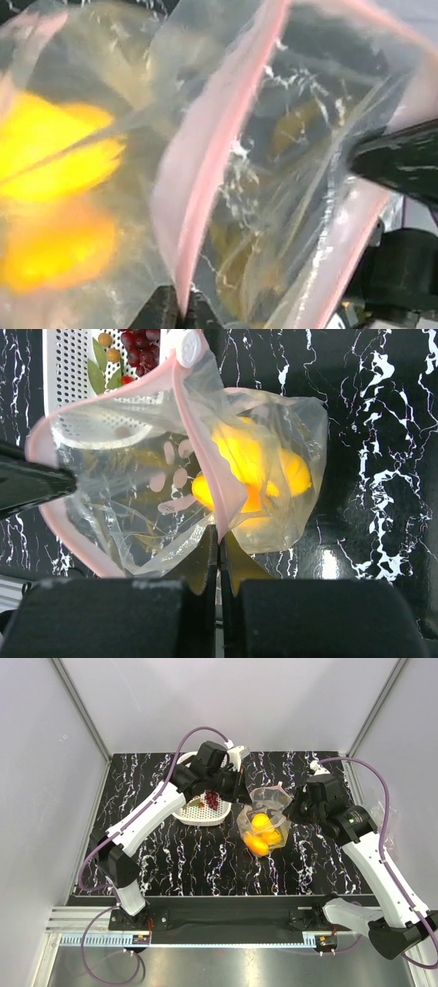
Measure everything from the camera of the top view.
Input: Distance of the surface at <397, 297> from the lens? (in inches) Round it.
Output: 18
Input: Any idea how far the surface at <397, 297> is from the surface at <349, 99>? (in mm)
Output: 302
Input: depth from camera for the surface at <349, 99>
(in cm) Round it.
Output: 21
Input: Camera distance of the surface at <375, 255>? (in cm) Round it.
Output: 51
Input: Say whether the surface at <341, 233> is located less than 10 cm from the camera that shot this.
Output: No.
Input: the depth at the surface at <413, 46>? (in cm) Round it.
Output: 20
